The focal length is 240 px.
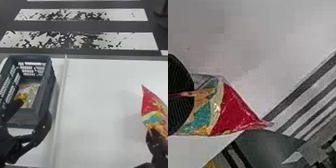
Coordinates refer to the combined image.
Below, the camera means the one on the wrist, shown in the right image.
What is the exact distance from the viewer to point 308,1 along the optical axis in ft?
1.377

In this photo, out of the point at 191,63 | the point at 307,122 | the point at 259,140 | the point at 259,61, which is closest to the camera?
the point at 191,63

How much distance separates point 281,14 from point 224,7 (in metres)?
0.117

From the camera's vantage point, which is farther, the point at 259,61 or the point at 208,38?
the point at 259,61

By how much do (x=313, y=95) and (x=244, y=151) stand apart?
53.80 inches

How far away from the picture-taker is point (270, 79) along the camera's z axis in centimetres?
54.6

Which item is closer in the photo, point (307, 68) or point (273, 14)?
point (273, 14)

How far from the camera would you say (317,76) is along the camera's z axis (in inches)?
118.95

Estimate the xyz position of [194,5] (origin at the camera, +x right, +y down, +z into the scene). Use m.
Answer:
(-0.070, -0.095, 0.297)

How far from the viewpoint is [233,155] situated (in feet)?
10.305

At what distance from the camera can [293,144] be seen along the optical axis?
219.62 inches

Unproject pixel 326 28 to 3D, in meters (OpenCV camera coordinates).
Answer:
(0.170, -0.125, 0.527)

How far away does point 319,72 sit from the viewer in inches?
116.68

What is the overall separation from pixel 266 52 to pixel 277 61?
5.7cm

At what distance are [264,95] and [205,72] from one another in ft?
0.771

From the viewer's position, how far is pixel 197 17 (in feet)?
1.020

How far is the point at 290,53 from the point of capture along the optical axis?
514mm
